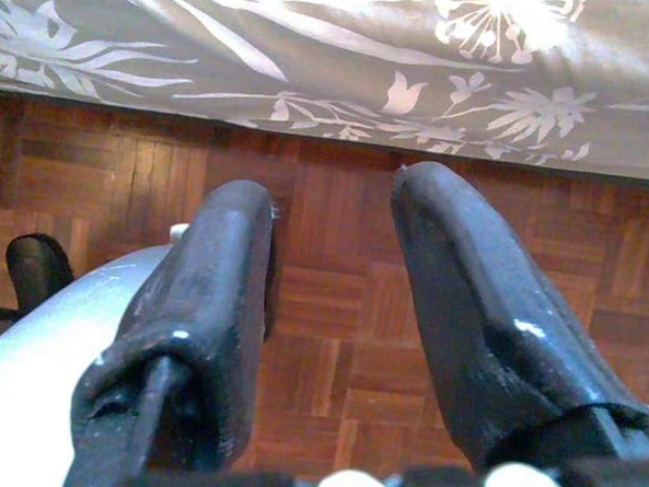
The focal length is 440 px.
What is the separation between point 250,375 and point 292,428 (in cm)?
75.3

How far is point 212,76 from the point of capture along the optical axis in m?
0.323

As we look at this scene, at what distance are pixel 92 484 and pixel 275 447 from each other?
2.560 feet

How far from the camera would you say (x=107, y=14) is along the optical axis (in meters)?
0.275

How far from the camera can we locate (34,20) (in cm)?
29.0

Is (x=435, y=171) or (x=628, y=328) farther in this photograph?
(x=628, y=328)

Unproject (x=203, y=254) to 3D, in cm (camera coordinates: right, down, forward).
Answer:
(-1.8, 0.2, 6.4)

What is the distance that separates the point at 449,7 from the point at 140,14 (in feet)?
0.628

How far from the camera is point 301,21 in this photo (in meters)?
0.273

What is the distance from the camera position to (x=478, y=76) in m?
0.308

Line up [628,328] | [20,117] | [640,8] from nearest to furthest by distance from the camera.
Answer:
[640,8]
[20,117]
[628,328]

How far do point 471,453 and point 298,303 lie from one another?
0.659 m

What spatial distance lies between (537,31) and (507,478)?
0.980 feet

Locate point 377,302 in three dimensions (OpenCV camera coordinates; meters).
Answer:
(0.087, 0.098, 0.730)

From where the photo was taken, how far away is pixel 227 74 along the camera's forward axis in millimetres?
320

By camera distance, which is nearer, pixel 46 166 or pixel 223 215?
pixel 223 215

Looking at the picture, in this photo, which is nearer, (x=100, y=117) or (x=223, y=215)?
(x=223, y=215)

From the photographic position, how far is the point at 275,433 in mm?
759

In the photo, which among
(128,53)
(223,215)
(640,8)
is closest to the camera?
(223,215)

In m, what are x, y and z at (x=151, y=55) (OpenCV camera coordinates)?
(-0.122, -0.133, 0.307)

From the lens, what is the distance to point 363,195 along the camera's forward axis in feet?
2.285

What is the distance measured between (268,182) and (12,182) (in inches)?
15.15

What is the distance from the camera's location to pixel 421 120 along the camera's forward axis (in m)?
0.372
